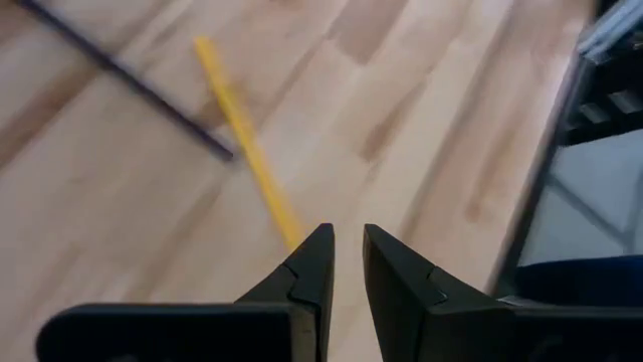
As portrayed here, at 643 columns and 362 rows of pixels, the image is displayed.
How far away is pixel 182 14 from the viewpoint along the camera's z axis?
0.215 meters

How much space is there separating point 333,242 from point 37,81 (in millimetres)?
203

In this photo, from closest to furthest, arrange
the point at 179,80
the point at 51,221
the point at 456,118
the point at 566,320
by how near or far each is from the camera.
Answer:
the point at 566,320 → the point at 51,221 → the point at 179,80 → the point at 456,118

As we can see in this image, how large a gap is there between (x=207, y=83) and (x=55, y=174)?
10.1 cm

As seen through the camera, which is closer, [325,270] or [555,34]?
[325,270]

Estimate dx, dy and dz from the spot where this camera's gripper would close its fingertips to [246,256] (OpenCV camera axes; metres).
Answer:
(-0.059, 0.027, 0.097)

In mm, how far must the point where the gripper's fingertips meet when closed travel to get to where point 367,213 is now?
132

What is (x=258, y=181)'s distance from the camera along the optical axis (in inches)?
8.48

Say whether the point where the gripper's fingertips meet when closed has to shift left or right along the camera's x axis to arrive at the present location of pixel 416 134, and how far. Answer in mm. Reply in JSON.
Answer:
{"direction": "right", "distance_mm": 65}

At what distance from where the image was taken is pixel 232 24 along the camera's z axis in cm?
22.6

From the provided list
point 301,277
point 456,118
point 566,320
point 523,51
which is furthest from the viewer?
point 523,51

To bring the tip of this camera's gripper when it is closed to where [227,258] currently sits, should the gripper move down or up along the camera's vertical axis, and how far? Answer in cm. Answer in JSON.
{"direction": "down", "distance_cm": 2.8}

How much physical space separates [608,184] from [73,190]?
7.113ft

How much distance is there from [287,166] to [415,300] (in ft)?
0.557

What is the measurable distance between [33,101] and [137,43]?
0.215 feet

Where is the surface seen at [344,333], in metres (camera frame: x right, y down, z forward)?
(0.014, 0.101, 0.220)

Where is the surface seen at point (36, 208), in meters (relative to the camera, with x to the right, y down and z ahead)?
(-0.155, 0.013, 0.173)

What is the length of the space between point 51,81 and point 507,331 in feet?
0.794

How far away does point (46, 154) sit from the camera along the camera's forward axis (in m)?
0.178

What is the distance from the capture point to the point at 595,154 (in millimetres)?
1651

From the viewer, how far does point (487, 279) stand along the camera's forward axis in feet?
0.880

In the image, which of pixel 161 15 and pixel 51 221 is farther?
pixel 161 15

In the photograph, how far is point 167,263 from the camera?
19.1 centimetres

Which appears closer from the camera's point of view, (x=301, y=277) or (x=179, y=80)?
(x=301, y=277)

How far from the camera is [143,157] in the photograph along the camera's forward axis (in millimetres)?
195

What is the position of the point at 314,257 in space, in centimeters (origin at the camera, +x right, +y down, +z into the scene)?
(-0.2, 1.8, 7.8)

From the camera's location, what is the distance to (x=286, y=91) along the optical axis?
23.2 cm
